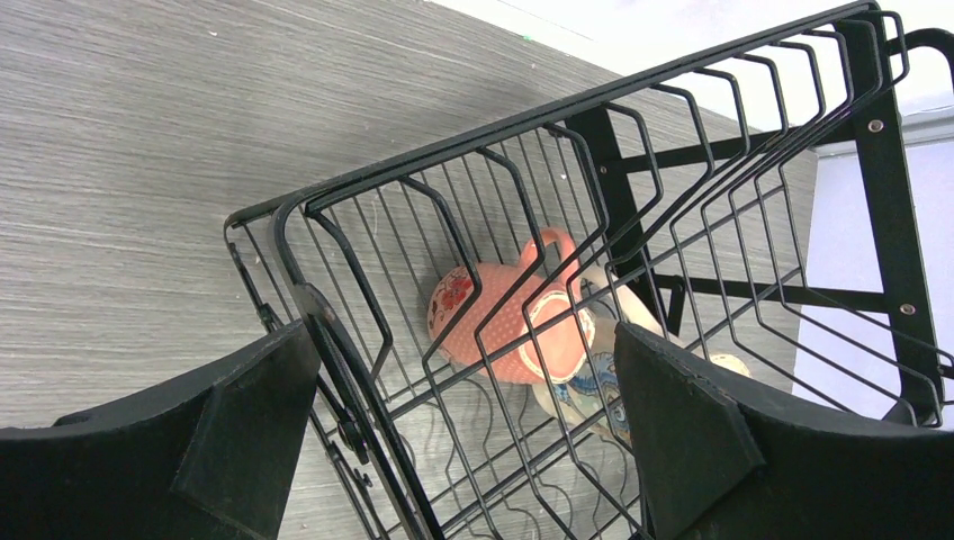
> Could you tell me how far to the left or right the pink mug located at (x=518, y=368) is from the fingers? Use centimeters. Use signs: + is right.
2.9
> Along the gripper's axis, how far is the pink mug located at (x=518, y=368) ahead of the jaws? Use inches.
2.7
